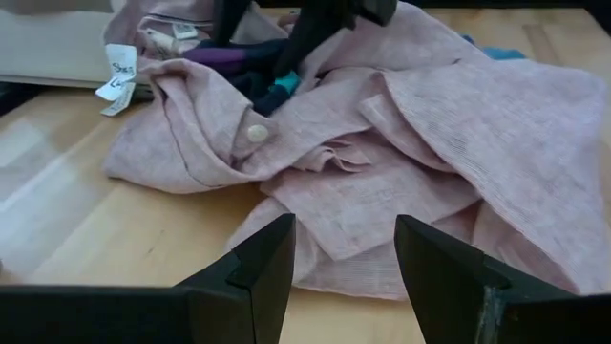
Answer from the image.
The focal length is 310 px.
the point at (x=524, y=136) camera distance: 18.3 cm
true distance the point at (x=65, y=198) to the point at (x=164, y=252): 12.8 cm
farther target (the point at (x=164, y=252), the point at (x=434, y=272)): the point at (x=164, y=252)
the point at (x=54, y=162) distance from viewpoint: 31.1 cm
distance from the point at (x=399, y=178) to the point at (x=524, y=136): 7.7 cm
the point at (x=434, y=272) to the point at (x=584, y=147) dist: 17.5 cm
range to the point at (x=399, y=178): 19.9 cm
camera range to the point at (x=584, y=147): 18.2 cm
